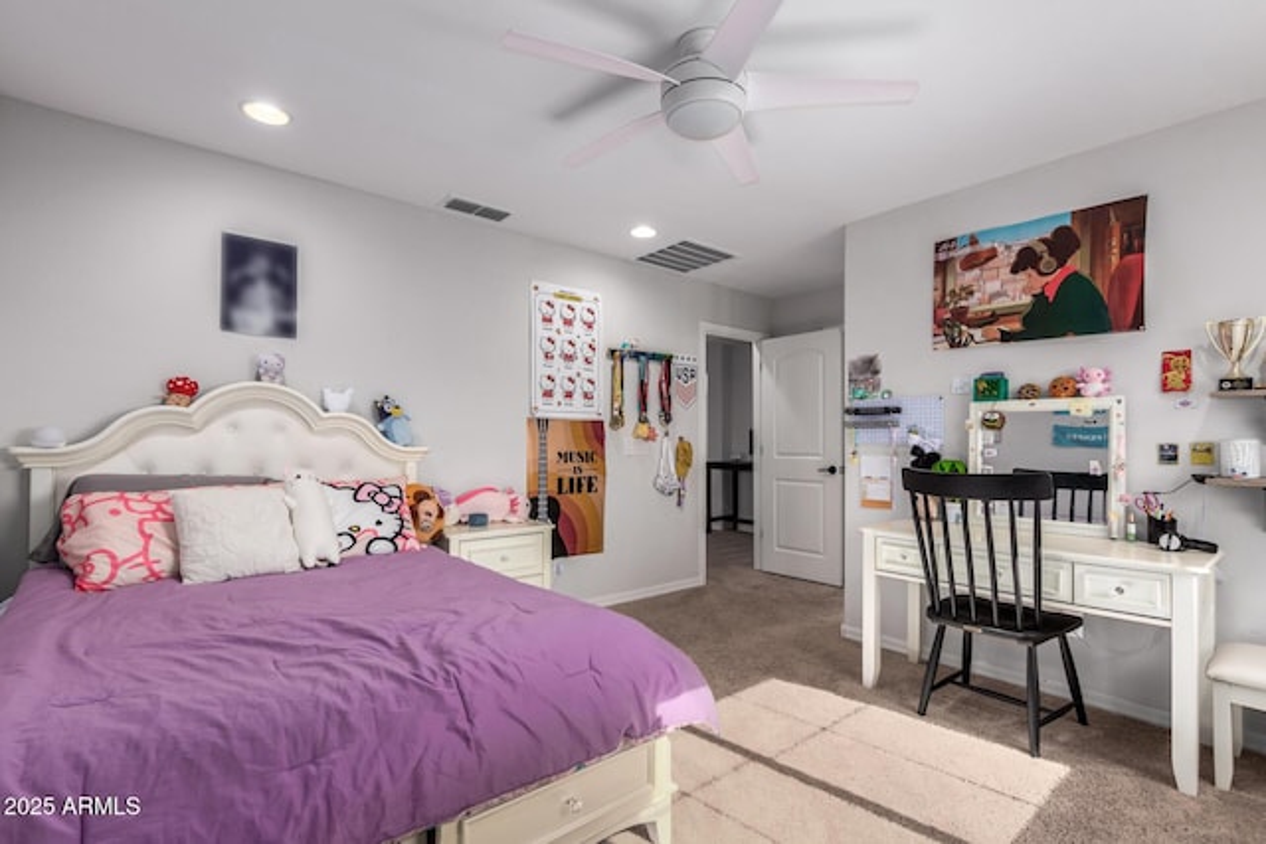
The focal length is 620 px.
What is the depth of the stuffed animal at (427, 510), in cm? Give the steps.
Opposite edges: (421, 484), (435, 545)
True span ≈ 31.8 cm
Apparent span = sqrt((435 - 421)^2 + (545 - 484)^2) = 63 px
Distance = focal length * true span / apparent span = 620 * 31.8 / 63 = 313.0 cm
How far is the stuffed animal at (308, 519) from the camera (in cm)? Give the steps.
Opposite edges: (298, 470), (323, 565)
True span ≈ 38.5 cm
Apparent span = sqrt((323 - 298)^2 + (565 - 470)^2) = 98 px
Distance = focal length * true span / apparent span = 620 * 38.5 / 98 = 243.6 cm
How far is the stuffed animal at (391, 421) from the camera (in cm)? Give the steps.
Opposite edges: (376, 400), (412, 445)
True span ≈ 30.2 cm
Apparent span = sqrt((412 - 376)^2 + (445 - 400)^2) = 58 px
Distance = focal length * true span / apparent span = 620 * 30.2 / 58 = 322.8 cm
